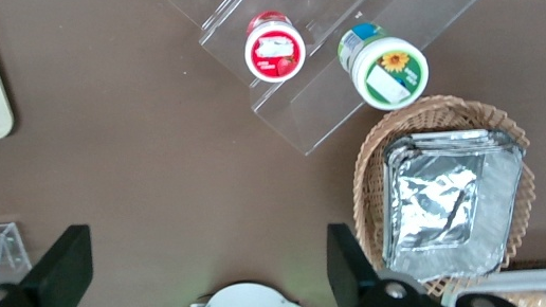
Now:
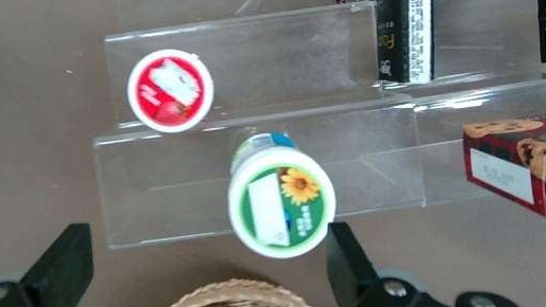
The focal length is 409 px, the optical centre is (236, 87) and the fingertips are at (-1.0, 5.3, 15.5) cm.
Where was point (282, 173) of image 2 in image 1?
[380, 61]
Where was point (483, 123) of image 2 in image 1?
out of view
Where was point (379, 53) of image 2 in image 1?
out of view
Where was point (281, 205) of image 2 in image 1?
[392, 77]
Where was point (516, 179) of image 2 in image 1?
out of view
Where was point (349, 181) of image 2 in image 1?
[422, 17]
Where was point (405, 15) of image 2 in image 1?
out of view
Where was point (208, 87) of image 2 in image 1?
[294, 34]
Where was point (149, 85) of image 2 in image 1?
[261, 60]
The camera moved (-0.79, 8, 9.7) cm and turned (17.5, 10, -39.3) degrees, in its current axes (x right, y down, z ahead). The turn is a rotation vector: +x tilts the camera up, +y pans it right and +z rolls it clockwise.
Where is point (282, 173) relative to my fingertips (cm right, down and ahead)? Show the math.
Same point in image 1: (380, 61)
Lens distortion: small
Without the rotation = (380, 61) rotated by (-17.5, -10, 39.3) degrees = (256, 253)
Parallax in y = 253 - 173 = 80 px
Pixels from centre = 253 - 87 = 166 px
Depth = (focal length * move down - pixels from centre * move ahead) / parallax = (409 * 8 - 166 * 9.7) / 80 = (3272 - 1610.2) / 80 = 1661.8 / 80 = 20.8 cm
Right of the camera = (x - centre x) * depth / focal length = (282 - 236) * 20.8 / 409 = 2.3 cm
Down from the camera = (y - centre y) * depth / focal length = (173 - 87) * 20.8 / 409 = 4.4 cm
From the fingertips = (right, down, depth) - fingertips = (2.3, 4.4, 20.8) - (-1.0, 5.3, 15.5) = (3.3, -0.9, 5.3) cm
Would closing now pinch that exact spot? no
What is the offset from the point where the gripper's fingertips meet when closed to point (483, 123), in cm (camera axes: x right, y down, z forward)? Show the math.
Same point in image 1: out of view, so can't triangulate
Depth by eye ≈ 28.5 cm
Right of the camera = (x - centre x) * depth / focal length = (483 - 236) * 28.5 / 409 = 17.2 cm
Down from the camera = (y - centre y) * depth / focal length = (123 - 87) * 28.5 / 409 = 2.5 cm
From the fingertips = (right, down, depth) - fingertips = (17.2, 2.5, 28.5) - (-1.0, 5.3, 15.5) = (18.2, -2.8, 13.0) cm
Would closing now pinch that exact spot? no
